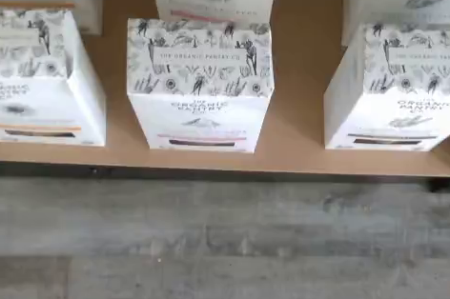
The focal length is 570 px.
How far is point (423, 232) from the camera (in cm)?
72.9
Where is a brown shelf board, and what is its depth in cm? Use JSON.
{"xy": [306, 19], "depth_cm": 67.8}
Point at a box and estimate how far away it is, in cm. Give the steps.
Pixel: (200, 76)
Opposite edges: (128, 83), (273, 88)
Size in pixels = √((273 - 128)² + (88 - 83)²) = 145 px
True size ≈ 12.0 cm
Distance = focal length × true size / size in pixels = 570 × 12.0 / 145 = 47.2 cm
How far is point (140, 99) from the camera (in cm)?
48.9
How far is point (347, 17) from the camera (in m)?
0.651
